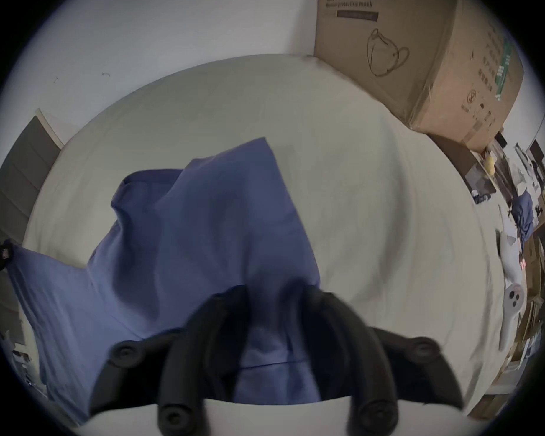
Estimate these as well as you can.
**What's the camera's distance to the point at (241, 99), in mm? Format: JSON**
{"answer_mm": 229}

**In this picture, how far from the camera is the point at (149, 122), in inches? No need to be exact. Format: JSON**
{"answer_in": 9}

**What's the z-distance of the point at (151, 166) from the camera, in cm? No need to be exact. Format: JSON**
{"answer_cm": 16}

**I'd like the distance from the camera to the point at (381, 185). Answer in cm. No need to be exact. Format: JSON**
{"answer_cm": 14}

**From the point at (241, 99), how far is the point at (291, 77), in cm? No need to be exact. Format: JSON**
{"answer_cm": 16}

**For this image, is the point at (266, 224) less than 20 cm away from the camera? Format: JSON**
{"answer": true}

